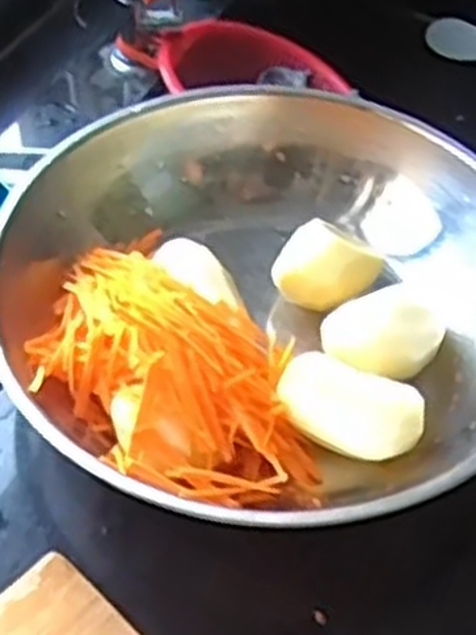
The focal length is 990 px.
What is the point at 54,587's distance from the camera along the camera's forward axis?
18.88 inches

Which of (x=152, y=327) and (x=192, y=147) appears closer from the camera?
(x=152, y=327)

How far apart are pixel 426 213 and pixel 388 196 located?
3.0cm

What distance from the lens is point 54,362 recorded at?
539 mm

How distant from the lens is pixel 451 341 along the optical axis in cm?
59.2

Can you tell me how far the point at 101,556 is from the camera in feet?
1.682

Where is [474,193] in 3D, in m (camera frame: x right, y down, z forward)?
(0.144, -0.076, 0.603)

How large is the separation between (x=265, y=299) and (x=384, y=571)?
0.187 metres

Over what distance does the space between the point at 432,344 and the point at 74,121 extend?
33.3cm

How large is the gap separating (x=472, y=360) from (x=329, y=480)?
0.111 m

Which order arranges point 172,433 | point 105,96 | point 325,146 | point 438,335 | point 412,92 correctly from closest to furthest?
point 172,433 < point 438,335 < point 325,146 < point 105,96 < point 412,92

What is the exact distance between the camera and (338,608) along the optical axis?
19.74 inches

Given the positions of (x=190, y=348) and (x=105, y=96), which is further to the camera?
(x=105, y=96)

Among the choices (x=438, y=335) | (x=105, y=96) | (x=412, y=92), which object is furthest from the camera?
(x=412, y=92)

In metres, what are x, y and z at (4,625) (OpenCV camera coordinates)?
(-0.107, 0.140, 0.466)

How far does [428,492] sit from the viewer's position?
0.459 meters

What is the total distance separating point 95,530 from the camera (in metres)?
0.520

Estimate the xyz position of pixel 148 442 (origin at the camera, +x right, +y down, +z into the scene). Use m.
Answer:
(-0.045, 0.063, 0.511)

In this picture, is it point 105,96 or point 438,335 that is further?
point 105,96

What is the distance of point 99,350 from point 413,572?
0.200 meters

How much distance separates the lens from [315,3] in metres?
1.156

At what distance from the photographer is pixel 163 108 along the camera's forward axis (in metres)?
0.636
